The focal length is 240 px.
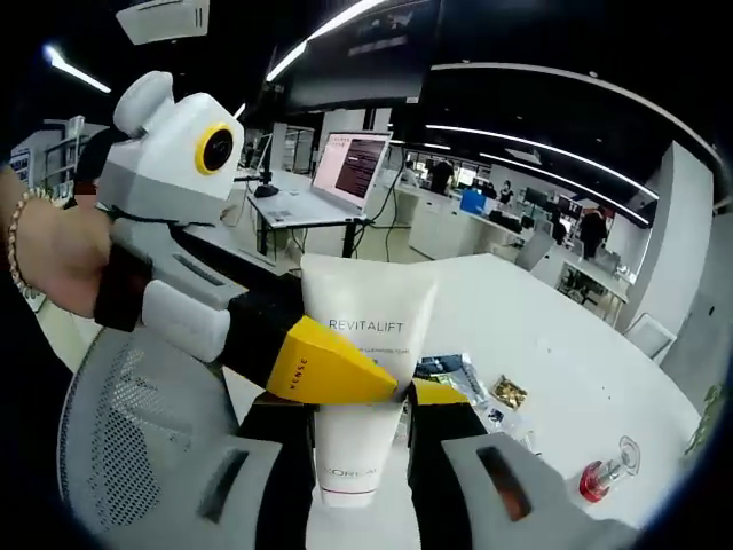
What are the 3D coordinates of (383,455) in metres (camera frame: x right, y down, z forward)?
(0.011, 0.096, 0.103)

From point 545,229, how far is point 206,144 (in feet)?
14.617

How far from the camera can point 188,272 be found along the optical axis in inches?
2.75

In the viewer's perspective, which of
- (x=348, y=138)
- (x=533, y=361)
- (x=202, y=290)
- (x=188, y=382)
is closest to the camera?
(x=202, y=290)

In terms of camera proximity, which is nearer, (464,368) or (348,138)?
(464,368)

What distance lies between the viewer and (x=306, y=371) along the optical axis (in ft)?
0.248

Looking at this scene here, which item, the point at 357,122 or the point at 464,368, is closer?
the point at 464,368

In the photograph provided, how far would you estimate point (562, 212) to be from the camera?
3518 mm

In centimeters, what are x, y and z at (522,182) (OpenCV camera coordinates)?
(387.1, -225.3, 461.2)

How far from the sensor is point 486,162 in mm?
4857

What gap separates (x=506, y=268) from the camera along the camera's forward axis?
946 mm

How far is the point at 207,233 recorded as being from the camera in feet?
0.385

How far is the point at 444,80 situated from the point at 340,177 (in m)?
3.664

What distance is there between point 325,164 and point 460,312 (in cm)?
64.9

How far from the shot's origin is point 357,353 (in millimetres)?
89

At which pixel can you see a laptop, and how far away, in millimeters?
(349,170), 680 millimeters

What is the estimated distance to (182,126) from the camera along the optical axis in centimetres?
6.7

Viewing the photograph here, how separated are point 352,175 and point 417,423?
69.1cm

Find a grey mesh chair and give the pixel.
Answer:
(126, 447)
